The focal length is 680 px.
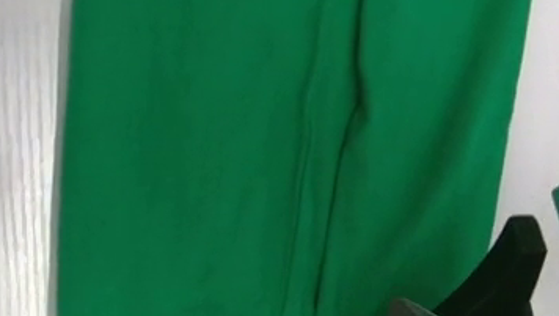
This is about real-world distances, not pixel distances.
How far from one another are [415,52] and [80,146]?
0.17 metres

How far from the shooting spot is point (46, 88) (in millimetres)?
234

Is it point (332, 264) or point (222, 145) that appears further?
point (332, 264)

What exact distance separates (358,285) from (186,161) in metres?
0.12

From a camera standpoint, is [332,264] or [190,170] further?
[332,264]

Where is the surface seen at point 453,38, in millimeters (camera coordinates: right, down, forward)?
(82, -56, 347)

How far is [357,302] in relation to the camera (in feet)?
1.08

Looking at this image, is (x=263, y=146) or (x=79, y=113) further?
(x=263, y=146)

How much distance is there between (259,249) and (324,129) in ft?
0.20

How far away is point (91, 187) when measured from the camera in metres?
0.24

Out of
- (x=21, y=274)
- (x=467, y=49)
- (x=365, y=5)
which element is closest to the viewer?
(x=21, y=274)

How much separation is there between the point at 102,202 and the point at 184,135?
0.04 m

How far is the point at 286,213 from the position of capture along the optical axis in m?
0.30

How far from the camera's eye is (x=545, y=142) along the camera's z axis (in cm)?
41.2

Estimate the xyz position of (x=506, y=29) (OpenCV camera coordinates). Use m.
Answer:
(0.113, -0.064, 0.369)

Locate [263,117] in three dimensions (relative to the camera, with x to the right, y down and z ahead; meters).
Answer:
(-0.008, -0.017, 0.288)

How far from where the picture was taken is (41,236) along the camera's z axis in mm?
237

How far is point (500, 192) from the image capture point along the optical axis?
1.287 feet

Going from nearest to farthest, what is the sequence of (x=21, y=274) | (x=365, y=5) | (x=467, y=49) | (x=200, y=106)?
(x=21, y=274), (x=200, y=106), (x=365, y=5), (x=467, y=49)

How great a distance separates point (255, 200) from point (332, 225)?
0.04 metres

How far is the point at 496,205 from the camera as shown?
0.38 meters

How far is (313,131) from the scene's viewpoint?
304 mm

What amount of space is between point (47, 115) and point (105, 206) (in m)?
0.04
